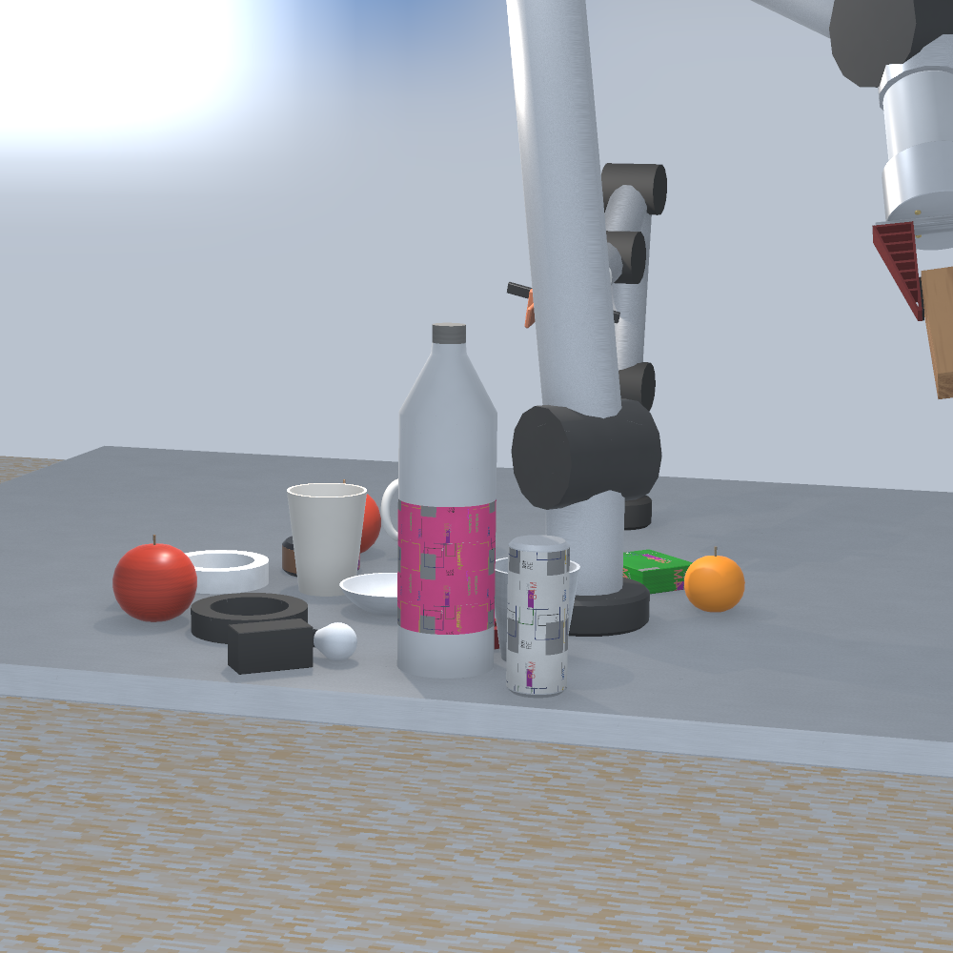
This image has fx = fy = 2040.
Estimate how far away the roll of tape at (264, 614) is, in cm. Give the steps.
Actual size ≈ 11.1 cm
Endpoints: (191, 622), (307, 610)
Apparent size = √((307 - 191)² + (622 - 610)²) = 117 px
Depth = focal length × actual size / apparent size = 2040 × 11.1 / 117 = 193.5 cm
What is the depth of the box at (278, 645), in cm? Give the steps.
Actual size ≈ 7.6 cm
Endpoints: (227, 650), (312, 642)
Apparent size = √((312 - 227)² + (650 - 642)²) = 85 px
Depth = focal length × actual size / apparent size = 2040 × 7.6 / 85 = 182.4 cm
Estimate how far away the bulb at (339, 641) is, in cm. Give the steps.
Actual size ≈ 4.1 cm
Endpoints: (313, 641), (356, 641)
Apparent size = 356 - 313 = 43 px
Depth = focal length × actual size / apparent size = 2040 × 4.1 / 43 = 194.5 cm
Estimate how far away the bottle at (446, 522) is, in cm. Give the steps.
Actual size ≈ 31.4 cm
Endpoints: (446, 678), (448, 323)
Apparent size = √((448 - 446)² + (678 - 323)²) = 355 px
Depth = focal length × actual size / apparent size = 2040 × 31.4 / 355 = 180.4 cm
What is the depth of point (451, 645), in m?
1.807
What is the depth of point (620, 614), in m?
1.967
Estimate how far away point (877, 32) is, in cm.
167.6
